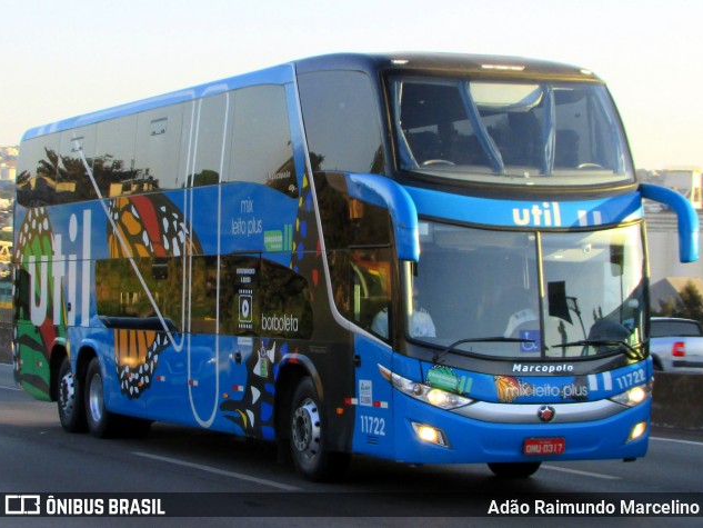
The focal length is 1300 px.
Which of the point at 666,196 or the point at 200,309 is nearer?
the point at 666,196

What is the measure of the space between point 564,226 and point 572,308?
713 millimetres

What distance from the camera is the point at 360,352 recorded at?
11.5 m

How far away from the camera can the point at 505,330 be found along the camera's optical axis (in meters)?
10.9

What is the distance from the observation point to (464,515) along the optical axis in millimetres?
10554

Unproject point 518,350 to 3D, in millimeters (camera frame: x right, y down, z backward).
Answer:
(1385, 720, -10828)

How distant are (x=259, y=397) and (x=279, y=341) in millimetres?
688

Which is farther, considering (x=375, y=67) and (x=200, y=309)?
(x=200, y=309)

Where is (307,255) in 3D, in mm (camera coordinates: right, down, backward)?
(-425, -85, -12461)

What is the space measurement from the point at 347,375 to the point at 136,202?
564cm

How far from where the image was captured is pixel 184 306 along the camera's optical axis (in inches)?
594

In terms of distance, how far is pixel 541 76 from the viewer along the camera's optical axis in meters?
12.0

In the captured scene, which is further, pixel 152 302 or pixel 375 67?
pixel 152 302

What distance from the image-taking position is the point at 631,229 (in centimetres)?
1157

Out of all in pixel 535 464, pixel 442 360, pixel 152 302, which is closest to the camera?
pixel 442 360

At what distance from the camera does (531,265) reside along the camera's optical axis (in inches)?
436

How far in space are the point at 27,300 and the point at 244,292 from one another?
700 centimetres

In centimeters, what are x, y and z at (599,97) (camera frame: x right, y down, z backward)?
(231, -155, -1212)

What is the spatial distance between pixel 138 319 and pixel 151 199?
153cm

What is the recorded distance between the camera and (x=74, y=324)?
18064mm

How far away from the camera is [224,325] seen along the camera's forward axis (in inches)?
557

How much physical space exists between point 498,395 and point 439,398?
483 millimetres

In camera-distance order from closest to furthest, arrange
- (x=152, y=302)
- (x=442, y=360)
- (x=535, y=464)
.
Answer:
(x=442, y=360), (x=535, y=464), (x=152, y=302)
